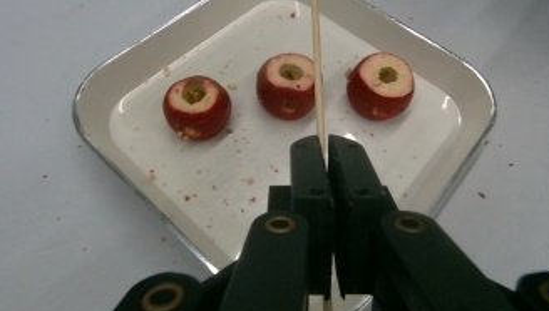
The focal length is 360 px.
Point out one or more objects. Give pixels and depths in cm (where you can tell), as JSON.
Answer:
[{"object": "white square tray", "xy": [107, 87], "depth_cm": 17.0}, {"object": "thin wooden skewer", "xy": [317, 45]}]

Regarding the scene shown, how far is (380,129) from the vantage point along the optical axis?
173mm

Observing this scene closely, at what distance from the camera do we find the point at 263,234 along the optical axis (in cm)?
6.6

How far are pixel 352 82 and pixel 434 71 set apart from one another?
0.167 ft

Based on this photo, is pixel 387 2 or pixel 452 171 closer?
pixel 452 171

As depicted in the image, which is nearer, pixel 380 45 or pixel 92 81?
pixel 92 81

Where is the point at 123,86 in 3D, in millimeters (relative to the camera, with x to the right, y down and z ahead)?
(-73, -34, 176)

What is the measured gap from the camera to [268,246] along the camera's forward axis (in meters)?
0.063

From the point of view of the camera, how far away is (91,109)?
162mm

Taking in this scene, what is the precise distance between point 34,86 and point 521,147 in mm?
243

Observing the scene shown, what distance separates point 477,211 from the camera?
0.157 meters

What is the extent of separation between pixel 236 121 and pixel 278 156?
0.089ft

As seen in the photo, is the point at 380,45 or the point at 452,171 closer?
the point at 452,171

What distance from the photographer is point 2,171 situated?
0.528 ft

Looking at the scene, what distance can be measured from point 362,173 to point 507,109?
148 millimetres

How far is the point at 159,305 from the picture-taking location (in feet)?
0.181

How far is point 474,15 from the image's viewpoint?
218 millimetres

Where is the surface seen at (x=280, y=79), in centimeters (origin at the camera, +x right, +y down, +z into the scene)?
(0.3, -3.3, 15.8)
